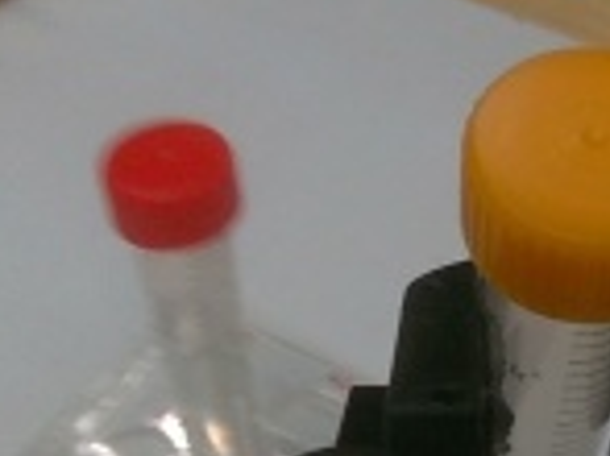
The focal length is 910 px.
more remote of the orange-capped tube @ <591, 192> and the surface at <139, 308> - The surface at <139, 308>.
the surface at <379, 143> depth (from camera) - 35 cm.
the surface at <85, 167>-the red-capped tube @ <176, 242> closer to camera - The red-capped tube @ <176, 242>.
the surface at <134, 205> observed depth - 14 cm.
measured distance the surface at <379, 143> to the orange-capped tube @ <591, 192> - 30 cm.
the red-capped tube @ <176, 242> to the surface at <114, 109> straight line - 23 cm.
